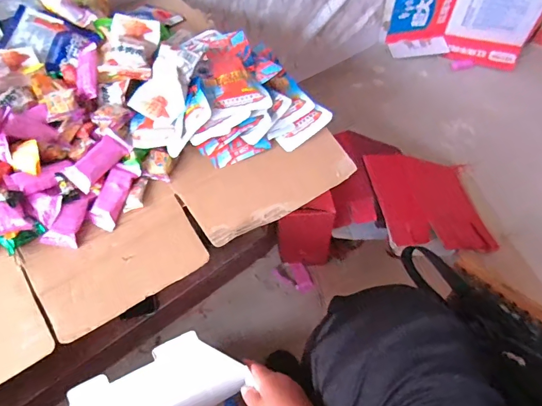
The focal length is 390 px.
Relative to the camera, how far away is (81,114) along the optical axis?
552mm

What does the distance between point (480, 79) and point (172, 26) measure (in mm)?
1263

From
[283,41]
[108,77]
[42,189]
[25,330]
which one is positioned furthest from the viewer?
[283,41]

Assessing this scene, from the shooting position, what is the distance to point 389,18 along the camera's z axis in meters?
1.487

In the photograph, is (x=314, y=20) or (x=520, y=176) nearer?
(x=314, y=20)

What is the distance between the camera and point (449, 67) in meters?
1.551

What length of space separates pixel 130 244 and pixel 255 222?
184 mm

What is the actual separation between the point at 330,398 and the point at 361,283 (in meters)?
0.590

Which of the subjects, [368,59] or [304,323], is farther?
[368,59]

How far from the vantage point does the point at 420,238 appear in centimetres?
97.7

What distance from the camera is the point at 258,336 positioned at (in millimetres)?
985

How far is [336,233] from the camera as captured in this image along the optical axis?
968 millimetres

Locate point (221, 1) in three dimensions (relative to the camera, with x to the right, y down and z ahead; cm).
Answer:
(-12.9, -52.0, 99.9)

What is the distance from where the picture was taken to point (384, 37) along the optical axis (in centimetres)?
153.7

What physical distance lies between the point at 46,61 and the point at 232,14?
593 mm

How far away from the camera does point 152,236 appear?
0.543m

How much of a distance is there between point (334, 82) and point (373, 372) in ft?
4.274

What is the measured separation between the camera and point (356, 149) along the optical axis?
1.016 metres

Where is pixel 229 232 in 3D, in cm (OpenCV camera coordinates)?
(-6.0, 4.3, 56.0)

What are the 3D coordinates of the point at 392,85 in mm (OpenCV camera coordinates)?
(449, -437, 1501)

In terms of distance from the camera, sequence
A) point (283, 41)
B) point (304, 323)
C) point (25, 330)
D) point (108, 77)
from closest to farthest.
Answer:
point (25, 330) < point (108, 77) < point (304, 323) < point (283, 41)

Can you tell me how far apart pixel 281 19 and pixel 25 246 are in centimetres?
97.9

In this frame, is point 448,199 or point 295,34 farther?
point 295,34
